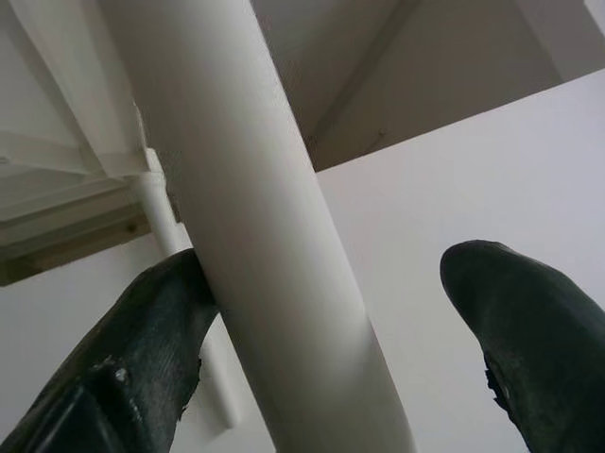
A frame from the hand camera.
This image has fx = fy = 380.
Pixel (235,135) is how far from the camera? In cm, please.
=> Looks like 7.7 centimetres.
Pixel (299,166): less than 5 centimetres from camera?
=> No
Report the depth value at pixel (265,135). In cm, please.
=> 8.0 centimetres, roughly.
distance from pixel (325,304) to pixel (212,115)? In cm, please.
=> Just about 4.6 centimetres.
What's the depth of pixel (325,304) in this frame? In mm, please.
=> It's about 82 millimetres away.
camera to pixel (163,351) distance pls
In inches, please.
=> I'd say 2.6 inches.
